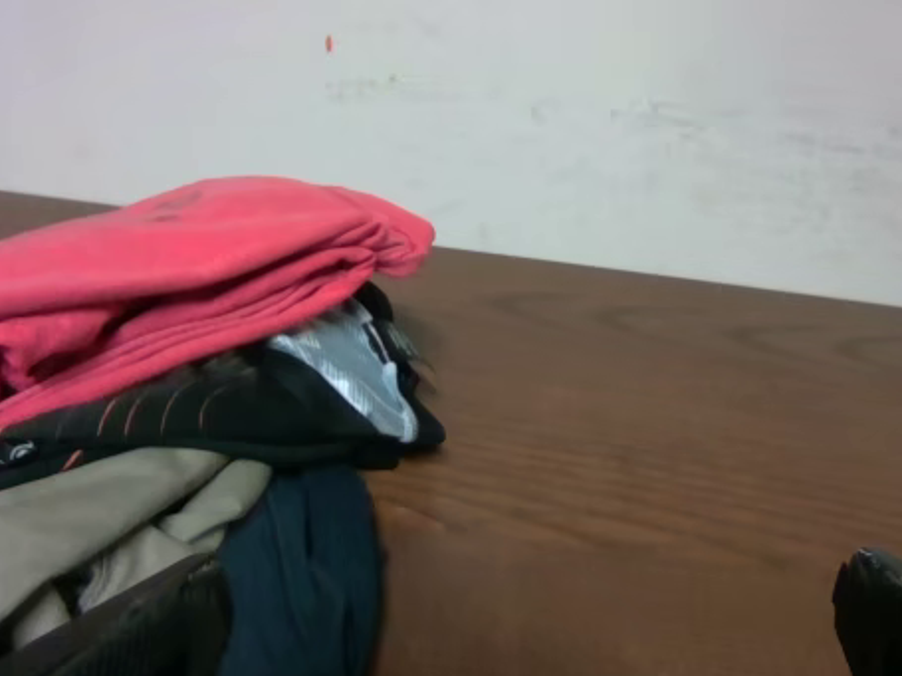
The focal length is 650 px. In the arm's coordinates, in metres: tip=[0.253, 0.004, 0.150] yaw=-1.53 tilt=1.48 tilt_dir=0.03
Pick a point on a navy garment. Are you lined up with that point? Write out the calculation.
Navy garment: at (300, 554)
Where the gripper would land if lowered vertically: below the picture
Error right in the picture ≈ -0.073 m
Error up in the picture ≈ 0.108 m
Picture right, in the arm's axes = (cos(yaw), sin(yaw)) = (cos(-1.53), sin(-1.53)) = (0.041, -0.999)
Picture up, in the arm's axes = (-sin(yaw), cos(yaw)) = (0.999, 0.041)
Move = error right * picture right + error up * picture up = -0.073 * (0.041, -0.999) + 0.108 * (0.999, 0.041) = (0.105, 0.077) m
New position = tip + move = (0.253, 0.004) + (0.105, 0.077) = (0.358, 0.081) m
Length of the move = sqrt(0.105^2 + 0.077^2) = 0.130 m
Lined up (within 0.02 m)? 0.130 >= 0.02, so no
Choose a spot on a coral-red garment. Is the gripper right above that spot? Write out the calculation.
Coral-red garment: at (52, 316)
Where the gripper would land if lowered vertically: below the picture
Error right in the picture ≈ -0.174 m
Error up in the picture ≈ 0.147 m
Picture right, in the arm's axes = (cos(yaw), sin(yaw)) = (cos(-1.53), sin(-1.53)) = (0.041, -0.999)
Picture up, in the arm's axes = (-sin(yaw), cos(yaw)) = (0.999, 0.041)
Move = error right * picture right + error up * picture up = -0.174 * (0.041, -0.999) + 0.147 * (0.999, 0.041) = (0.140, 0.180) m
New position = tip + move = (0.253, 0.004) + (0.140, 0.180) = (0.393, 0.184) m
Length of the move = sqrt(0.140^2 + 0.180^2) = 0.228 m
Lined up (within 0.02 m)? 0.228 >= 0.02, so no
